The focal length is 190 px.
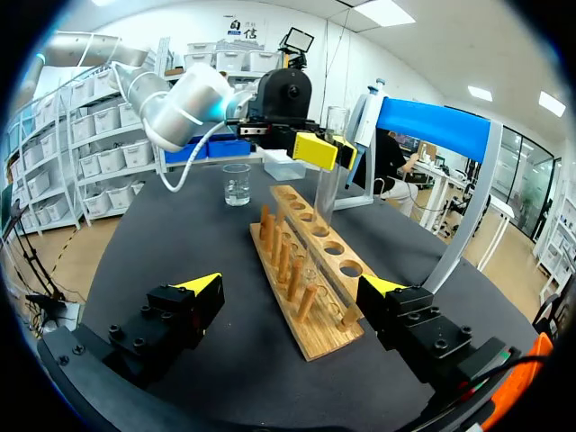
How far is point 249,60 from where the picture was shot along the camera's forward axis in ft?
4.459

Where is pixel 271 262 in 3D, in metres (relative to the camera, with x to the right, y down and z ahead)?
(-0.027, 0.070, 0.248)

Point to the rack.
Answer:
(307,270)

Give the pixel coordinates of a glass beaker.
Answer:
[236,184]

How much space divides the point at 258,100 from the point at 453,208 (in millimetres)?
2882

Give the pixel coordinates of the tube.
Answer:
(326,194)

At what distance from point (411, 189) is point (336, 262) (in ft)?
5.670

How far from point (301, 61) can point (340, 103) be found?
1.147 m

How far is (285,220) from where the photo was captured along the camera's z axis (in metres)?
0.376

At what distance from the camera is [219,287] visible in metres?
0.100

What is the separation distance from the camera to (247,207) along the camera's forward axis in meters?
0.414

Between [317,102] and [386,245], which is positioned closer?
[386,245]

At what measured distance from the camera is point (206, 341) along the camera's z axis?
0.495 feet

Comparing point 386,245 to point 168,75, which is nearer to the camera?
point 386,245

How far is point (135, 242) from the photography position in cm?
26.2

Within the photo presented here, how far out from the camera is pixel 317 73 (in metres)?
2.104

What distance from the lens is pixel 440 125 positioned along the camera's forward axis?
197mm

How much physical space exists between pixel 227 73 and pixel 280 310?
1854mm

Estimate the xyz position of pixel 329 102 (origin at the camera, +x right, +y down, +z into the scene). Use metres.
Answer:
(0.552, -1.564, 2.396)

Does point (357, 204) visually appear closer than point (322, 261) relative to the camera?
No
